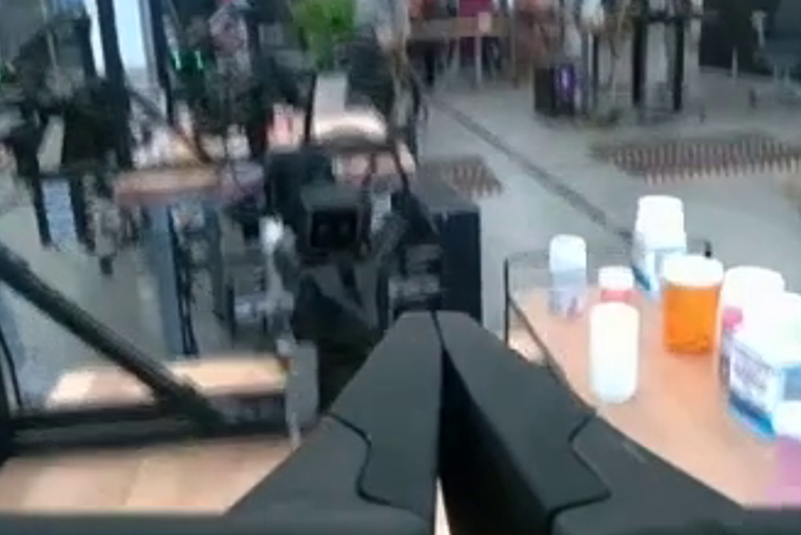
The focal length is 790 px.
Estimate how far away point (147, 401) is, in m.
0.863
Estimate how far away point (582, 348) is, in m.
0.636
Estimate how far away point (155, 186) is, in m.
2.006
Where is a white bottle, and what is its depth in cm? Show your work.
Position in the image: (611, 316)
Edge pixels: (614, 304), (614, 401)
Size in the image = 401 − 304 = 97 px
Actual size ≈ 6.9 cm
Depth = focal length × actual size ÷ size in the image = 790 × 6.9 ÷ 97 = 56.2 cm
